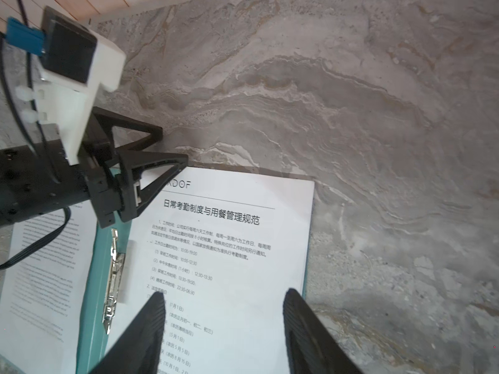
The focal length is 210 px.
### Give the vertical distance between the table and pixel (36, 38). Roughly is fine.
15 cm

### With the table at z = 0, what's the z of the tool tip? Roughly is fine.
13 cm

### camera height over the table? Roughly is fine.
22 cm

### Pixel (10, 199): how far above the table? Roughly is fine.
13 cm

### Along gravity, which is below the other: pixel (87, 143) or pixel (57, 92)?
pixel (87, 143)

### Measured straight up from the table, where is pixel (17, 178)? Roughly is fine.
13 cm

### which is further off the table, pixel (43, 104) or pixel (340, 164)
pixel (43, 104)

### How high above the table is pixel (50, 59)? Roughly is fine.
15 cm

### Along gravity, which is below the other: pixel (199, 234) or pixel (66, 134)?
pixel (199, 234)

